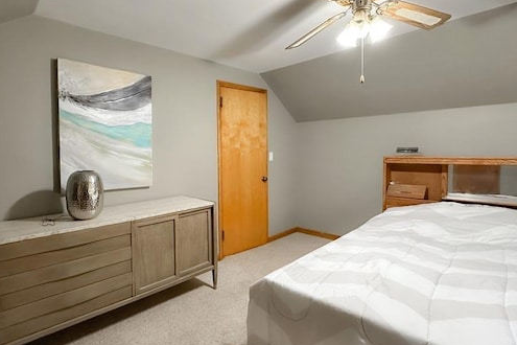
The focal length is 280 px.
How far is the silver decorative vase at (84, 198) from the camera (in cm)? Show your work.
Edges: (84, 170), (84, 220)
Physical size ≈ 33.5 cm
Size in the image = 220 − 170 = 50 px
Depth = focal length × physical size ÷ size in the image = 280 × 33.5 ÷ 50 = 187.6 cm
